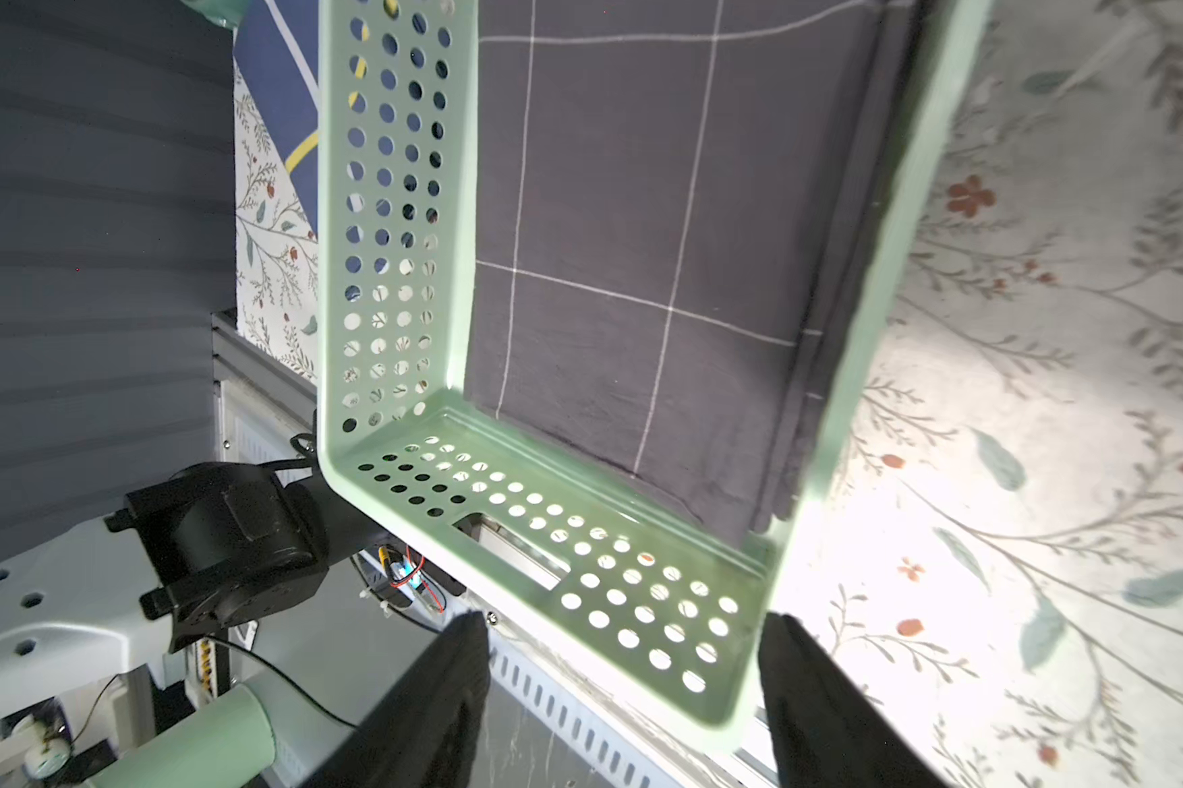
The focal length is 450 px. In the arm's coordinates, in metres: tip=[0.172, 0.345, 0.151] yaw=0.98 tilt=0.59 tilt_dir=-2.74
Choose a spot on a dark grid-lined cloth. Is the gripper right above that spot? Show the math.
Dark grid-lined cloth: at (685, 110)
Going straight down, the gripper lands at: (778, 454)
Error right in the image: about -0.036 m
Error up in the image: about 0.136 m
Image right, in the arm's axes = (cos(yaw), sin(yaw)) = (cos(0.98), sin(0.98)) = (0.557, 0.830)
Image up, in the arm's axes = (-sin(yaw), cos(yaw)) = (-0.830, 0.557)
Move = error right * image right + error up * image up = -0.036 * (0.557, 0.830) + 0.136 * (-0.830, 0.557) = (-0.133, 0.046) m
Goal = tip + move = (0.172, 0.345) + (-0.133, 0.046) = (0.039, 0.391) m
Distance to move = sqrt((-0.133)^2 + 0.046^2) = 0.141 m
Lined up (within 0.02 m)? 0.141 >= 0.02, so no
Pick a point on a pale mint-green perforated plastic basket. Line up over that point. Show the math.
Pale mint-green perforated plastic basket: at (654, 608)
Going straight down, the gripper lands at: (778, 454)
Error right in the image: about -0.042 m
Error up in the image: about -0.063 m
Image right, in the arm's axes = (cos(yaw), sin(yaw)) = (cos(0.98), sin(0.98)) = (0.557, 0.830)
Image up, in the arm's axes = (-sin(yaw), cos(yaw)) = (-0.830, 0.557)
Move = error right * image right + error up * image up = -0.042 * (0.557, 0.830) + (-0.063) * (-0.830, 0.557) = (0.029, -0.070) m
Goal = tip + move = (0.172, 0.345) + (0.029, -0.070) = (0.201, 0.275) m
Distance to move = sqrt(0.029^2 + (-0.070)^2) = 0.076 m
Lined up before the move (within 0.02 m)? 0.076 >= 0.02, so no
